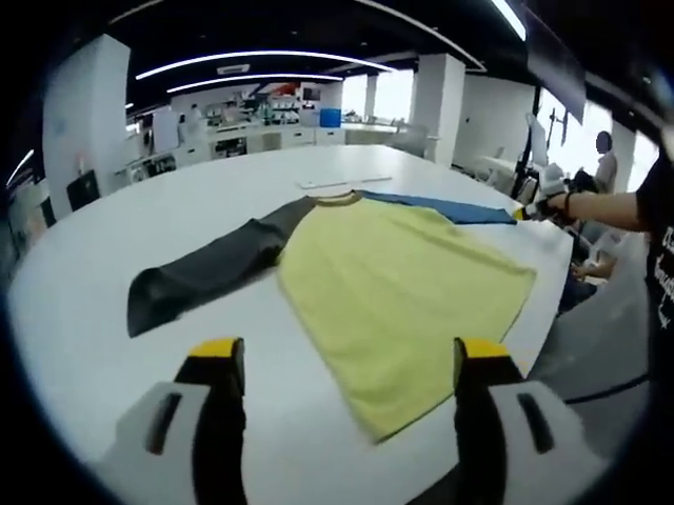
**What is the distance between the camera and the garment @ 405,284? A rough figure will do. Don't use digits.**
Twenty-eight centimetres.

**Is the point at 306,274 or is the point at 408,428 the farther one from the camera?**
The point at 306,274.

**In terms of distance to the camera, which is greater: the point at 269,193 or the point at 316,431?**
The point at 269,193.

**Does the point at 320,125 or the point at 181,203 sit farther from the camera?**
The point at 320,125.

**Along the viewing direction, how far away is the point at 344,304? A rough figure will do. Don't use digits.**
Twenty-five centimetres.

**For the log: distance between the point at 344,304 and the point at 306,274? A rough figure will do. Don't use digits.**
Seven centimetres.

